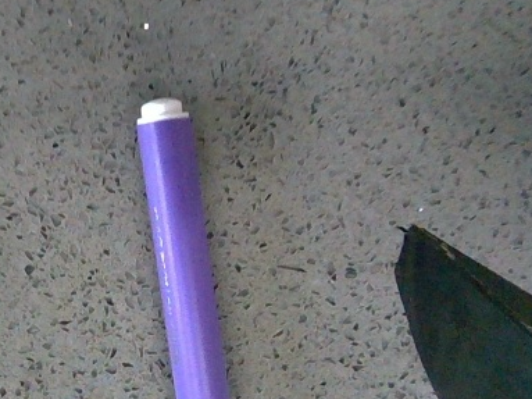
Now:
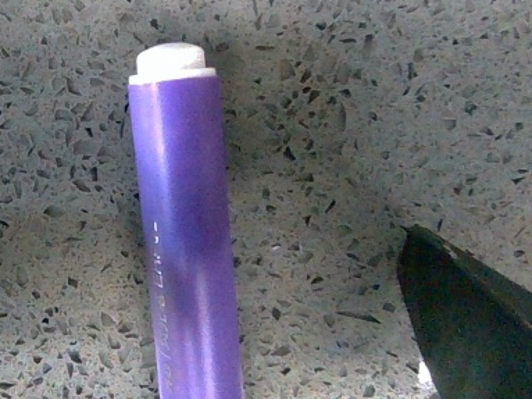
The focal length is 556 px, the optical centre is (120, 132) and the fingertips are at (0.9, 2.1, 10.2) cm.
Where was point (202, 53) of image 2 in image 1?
[180, 103]
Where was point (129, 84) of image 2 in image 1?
[137, 124]
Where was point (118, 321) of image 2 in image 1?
[136, 277]
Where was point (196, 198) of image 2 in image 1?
[181, 191]
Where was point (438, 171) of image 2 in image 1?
[335, 172]
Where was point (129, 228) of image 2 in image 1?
[141, 215]
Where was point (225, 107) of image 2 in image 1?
[198, 136]
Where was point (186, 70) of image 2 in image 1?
[171, 114]
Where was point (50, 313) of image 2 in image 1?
[92, 273]
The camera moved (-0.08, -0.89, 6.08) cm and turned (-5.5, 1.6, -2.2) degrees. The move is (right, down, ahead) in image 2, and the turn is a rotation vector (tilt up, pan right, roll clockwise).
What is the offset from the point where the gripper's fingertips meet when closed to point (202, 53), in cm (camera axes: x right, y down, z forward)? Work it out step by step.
Same point in image 1: (180, 103)
Lens distortion: small
Corrected for the turn = (180, 103) rotated by (5.5, -1.6, 2.2) degrees = (167, 51)
Parallax in x = 167 − 202 = -35 px
Pixels from centre = 167 − 120 = 47 px
Depth = (focal length × move right − pixels from centre × move ahead) / parallax = (556 × (-0.08) − 47 × 6.08) / (-35) = (-44.48 − 285.76) / (-35) = -330.24 / (-35) = 9.4 cm
Right of the camera = (x − centre x) × depth / focal length = (202 − 120) × 9.4 / 556 = 1.4 cm
Down from the camera = (y − centre y) × depth / focal length = (53 − 132) × 9.4 / 556 = -1.3 cm
From the fingertips = (right, down, depth) − fingertips = (1.4, -1.3, 9.4) − (0.9, 2.1, 10.2) = (0.5, -3.4, -0.8) cm
Would closing now pinch that exact spot? no
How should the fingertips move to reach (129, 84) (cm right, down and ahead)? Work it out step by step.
Same point in image 1: (137, 124)
Lens distortion: small
Corrected for the turn = (137, 124) rotated by (5.5, -1.6, 2.2) degrees = (123, 71)
Parallax in y = 71 − 84 = -13 px
Pixels from centre = 71 − 132 = -61 px
Depth = (focal length × move down − pixels from centre × move ahead) / parallax = (556 × (-0.89) − (-61) × 6.08) / (-13) = (-494.84 − (-370.88)) / (-13) = -123.96 / (-13) = 9.5 cm
Right of the camera = (x − centre x) × depth / focal length = (129 − 120) × 9.5 / 556 = 0.2 cm
Down from the camera = (y − centre y) × depth / focal length = (84 − 132) × 9.5 / 556 = -0.8 cm
From the fingertips = (right, down, depth) − fingertips = (0.2, -0.8, 9.5) − (0.9, 2.1, 10.2) = (-0.7, -2.9, -0.7) cm
Would closing now pinch that exact spot? no
